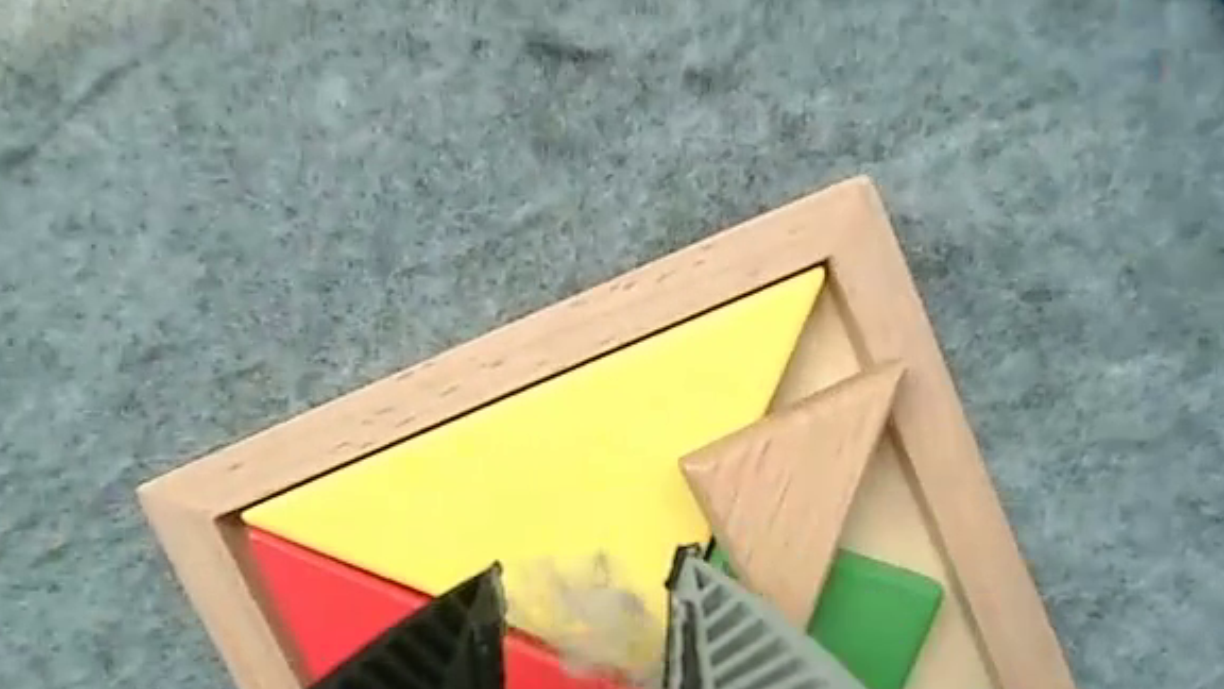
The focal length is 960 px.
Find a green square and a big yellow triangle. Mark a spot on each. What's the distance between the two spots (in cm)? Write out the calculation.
Green square: at (870, 617), depth ≈ 14.6 cm
Big yellow triangle: at (538, 447), depth ≈ 14.4 cm
Gap in the image plane ≈ 5.6 cm
Depth gap = 14.6 - 14.4 = 0.2 cm
Total distance = sqrt(gap in the image plane^2 + depth gap^2) = sqrt(5.6^2 + 0.2^2) = 5.6 cm
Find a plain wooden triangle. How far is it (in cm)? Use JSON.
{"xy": [797, 479], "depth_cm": 13.7}
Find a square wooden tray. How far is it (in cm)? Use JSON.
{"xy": [188, 505], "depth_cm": 14.9}
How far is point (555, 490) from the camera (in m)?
0.145
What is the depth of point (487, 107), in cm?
14.6
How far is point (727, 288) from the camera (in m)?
0.140
